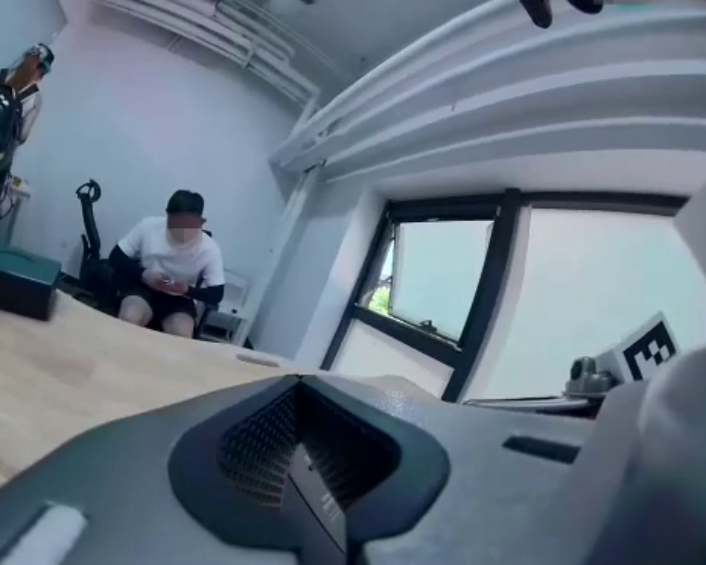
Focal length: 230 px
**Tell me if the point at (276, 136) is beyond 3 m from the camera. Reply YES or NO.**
NO

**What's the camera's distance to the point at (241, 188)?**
approximately 2.02 m

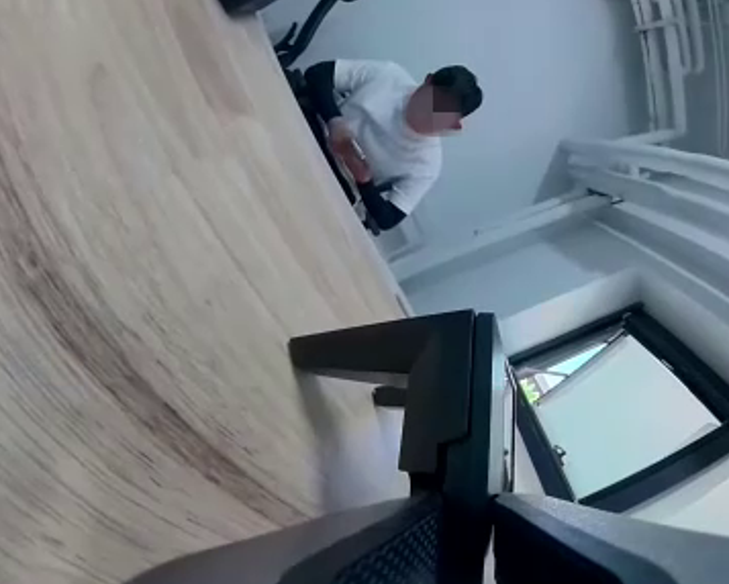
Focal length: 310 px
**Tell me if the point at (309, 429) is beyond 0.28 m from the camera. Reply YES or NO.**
NO

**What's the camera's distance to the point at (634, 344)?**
approximately 1.24 m

